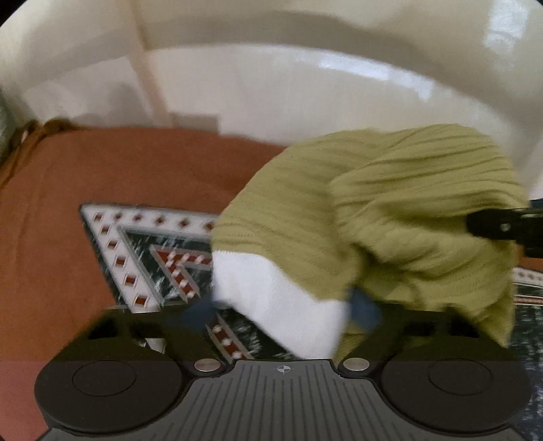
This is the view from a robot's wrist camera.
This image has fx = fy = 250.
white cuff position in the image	275,305
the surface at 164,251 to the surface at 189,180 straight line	7 cm
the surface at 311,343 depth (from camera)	12 cm
